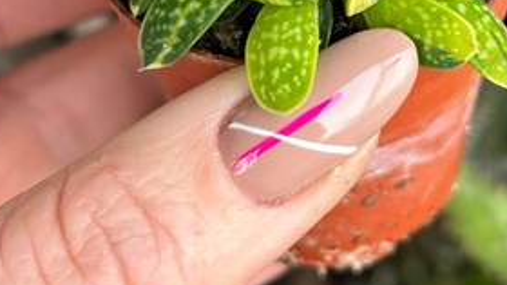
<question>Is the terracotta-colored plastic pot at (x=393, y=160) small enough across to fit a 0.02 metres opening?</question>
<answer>nope</answer>
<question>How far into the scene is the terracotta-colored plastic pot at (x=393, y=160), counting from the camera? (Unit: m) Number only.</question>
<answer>0.220</answer>
